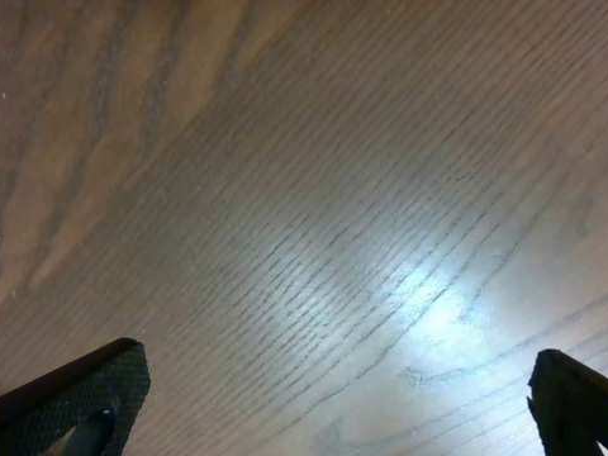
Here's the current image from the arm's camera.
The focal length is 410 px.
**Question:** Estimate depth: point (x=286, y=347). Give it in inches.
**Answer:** 9.2in.

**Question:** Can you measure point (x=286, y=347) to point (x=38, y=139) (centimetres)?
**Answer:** 15.8cm.

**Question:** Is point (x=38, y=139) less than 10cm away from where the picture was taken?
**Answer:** No.

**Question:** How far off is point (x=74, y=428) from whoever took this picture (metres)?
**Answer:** 0.077m.

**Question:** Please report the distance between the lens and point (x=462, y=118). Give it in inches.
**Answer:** 7.2in.

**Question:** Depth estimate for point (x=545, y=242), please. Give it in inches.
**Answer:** 8.1in.

